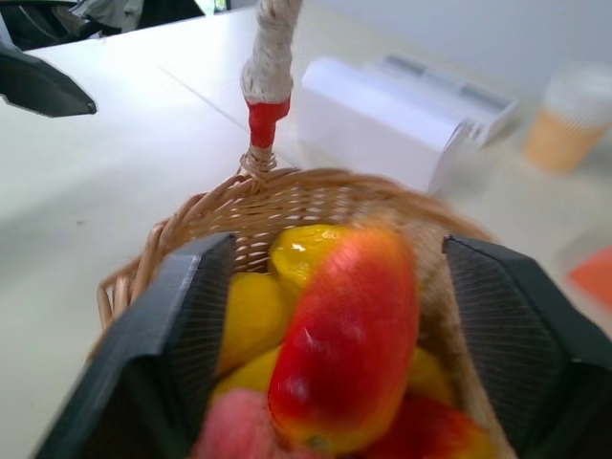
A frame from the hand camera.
Question: How much deeper does the mango near (344, 355) sit in the image than point (536, 339)?
Answer: Roughly 6.1 cm

Question: How much deeper does point (266, 213) sit in the image than point (164, 304)?
Answer: Roughly 16.4 cm

Question: How much deeper does point (247, 298) sit in the image than point (293, 15)?
Answer: Roughly 6.3 cm

Question: Give me the depth of point (312, 290).
Answer: Roughly 15.1 cm

Question: Could you estimate how far point (304, 316) is from the camera?
Answer: Roughly 13.8 cm

